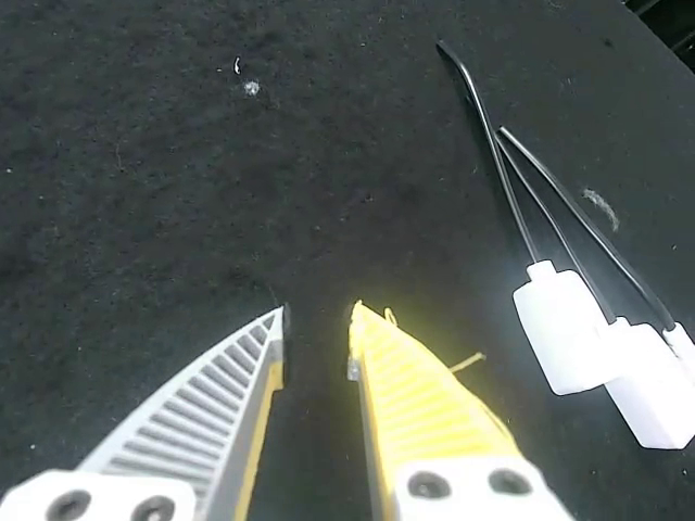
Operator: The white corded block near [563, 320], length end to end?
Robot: Estimated 5.3cm.
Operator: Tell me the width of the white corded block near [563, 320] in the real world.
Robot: roughly 3.3cm
